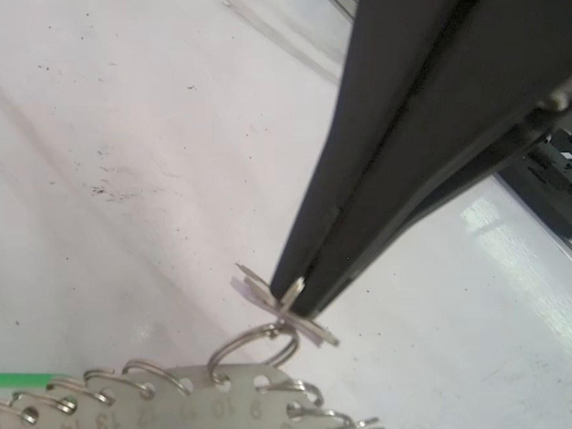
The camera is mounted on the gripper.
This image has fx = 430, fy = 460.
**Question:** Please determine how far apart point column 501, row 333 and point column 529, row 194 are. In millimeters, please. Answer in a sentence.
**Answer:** I'd say 129 millimetres.

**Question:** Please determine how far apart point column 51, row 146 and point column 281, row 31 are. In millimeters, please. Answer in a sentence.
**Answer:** I'd say 239 millimetres.

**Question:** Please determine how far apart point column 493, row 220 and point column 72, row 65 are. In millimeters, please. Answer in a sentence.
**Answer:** I'd say 275 millimetres.

